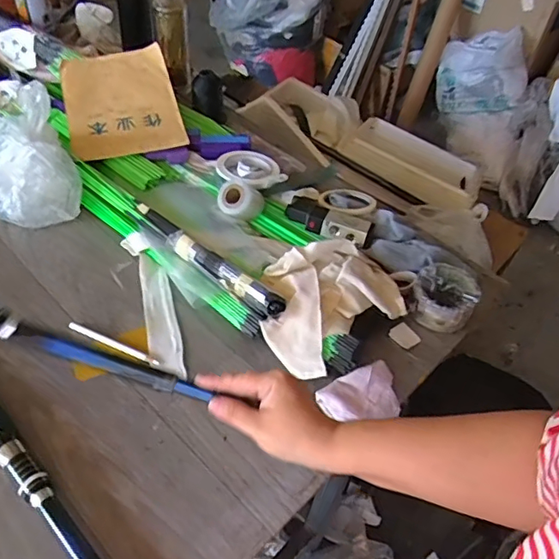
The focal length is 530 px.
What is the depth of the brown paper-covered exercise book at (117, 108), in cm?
91.0
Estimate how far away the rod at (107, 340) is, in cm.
64.7
